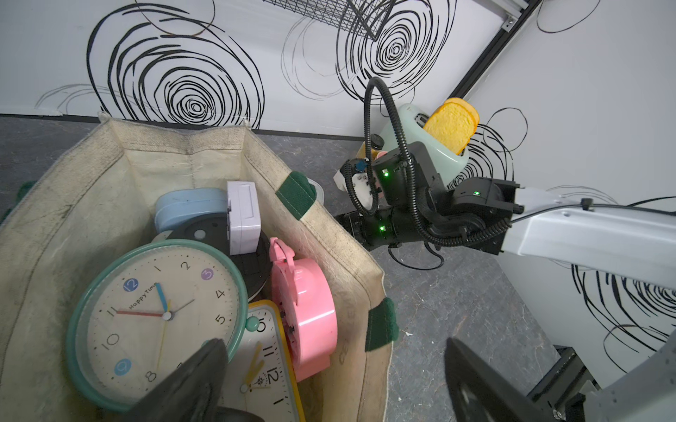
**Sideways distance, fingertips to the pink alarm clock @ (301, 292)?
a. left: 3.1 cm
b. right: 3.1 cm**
a. left: 3.1 cm

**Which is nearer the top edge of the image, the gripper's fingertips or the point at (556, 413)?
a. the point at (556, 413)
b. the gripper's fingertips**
b. the gripper's fingertips

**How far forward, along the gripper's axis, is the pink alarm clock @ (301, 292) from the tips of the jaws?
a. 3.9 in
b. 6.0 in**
a. 3.9 in

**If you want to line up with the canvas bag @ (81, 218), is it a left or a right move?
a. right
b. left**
b. left

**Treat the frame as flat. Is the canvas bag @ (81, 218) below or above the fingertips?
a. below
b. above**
b. above

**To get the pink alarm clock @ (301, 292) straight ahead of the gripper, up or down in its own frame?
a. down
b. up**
a. down

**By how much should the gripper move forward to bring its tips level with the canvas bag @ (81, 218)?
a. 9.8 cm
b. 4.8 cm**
a. 9.8 cm

